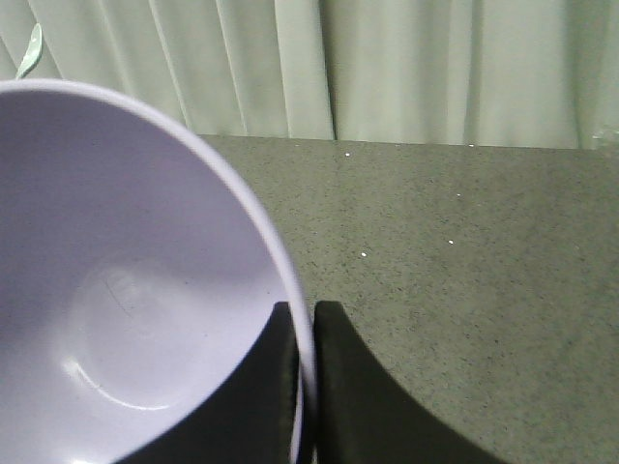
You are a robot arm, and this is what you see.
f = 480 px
[INFO] depth order the point at 602,214 vs the point at 86,141 - farther: the point at 602,214
[INFO] the point at 280,359 z-depth: 8.8 cm
[INFO] viewer distance to the point at 445,404: 46.9 cm
[INFO] depth at the point at 46,322: 17.0 cm
[INFO] the point at 520,298 camera depth: 55.8 cm
[INFO] lens-to-point at 59,73 distance: 102.3 cm
[INFO] direct distance the point at 602,214–the point at 280,359: 69.3 cm
